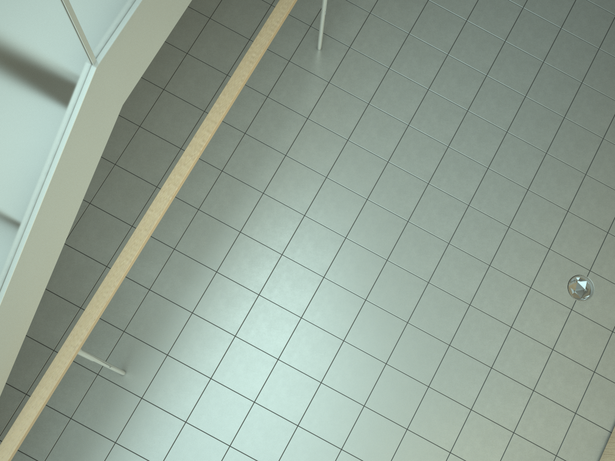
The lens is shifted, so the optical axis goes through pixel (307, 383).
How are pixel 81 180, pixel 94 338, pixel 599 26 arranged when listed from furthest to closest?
pixel 599 26 > pixel 94 338 > pixel 81 180

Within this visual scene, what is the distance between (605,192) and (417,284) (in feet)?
5.16

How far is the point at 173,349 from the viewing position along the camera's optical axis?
10.9ft

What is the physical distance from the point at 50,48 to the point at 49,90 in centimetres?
12

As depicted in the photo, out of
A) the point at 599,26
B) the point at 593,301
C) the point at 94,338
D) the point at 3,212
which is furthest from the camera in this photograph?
the point at 599,26

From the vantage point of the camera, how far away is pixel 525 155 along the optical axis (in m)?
3.67

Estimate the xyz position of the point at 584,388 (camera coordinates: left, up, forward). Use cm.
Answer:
(-189, -4, 348)

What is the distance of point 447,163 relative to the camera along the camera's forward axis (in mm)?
3625

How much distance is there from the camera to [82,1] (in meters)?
1.61

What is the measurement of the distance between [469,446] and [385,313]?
1.05 metres

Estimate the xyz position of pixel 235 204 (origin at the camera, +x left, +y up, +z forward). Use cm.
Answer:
(49, 122, 349)

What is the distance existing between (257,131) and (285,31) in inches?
31.6

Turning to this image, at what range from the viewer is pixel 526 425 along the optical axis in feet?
11.2

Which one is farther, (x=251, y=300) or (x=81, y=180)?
(x=251, y=300)

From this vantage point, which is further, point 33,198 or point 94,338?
point 94,338

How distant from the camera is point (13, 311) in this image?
2058 millimetres

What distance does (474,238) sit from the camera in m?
3.57

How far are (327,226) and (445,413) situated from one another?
1503mm

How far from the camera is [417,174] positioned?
360 centimetres

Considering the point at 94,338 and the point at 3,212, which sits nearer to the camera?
the point at 3,212

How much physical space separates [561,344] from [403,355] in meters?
1.11

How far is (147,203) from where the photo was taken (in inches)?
136

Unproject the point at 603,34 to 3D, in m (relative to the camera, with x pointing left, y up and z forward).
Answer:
(-2.22, 2.62, 3.84)
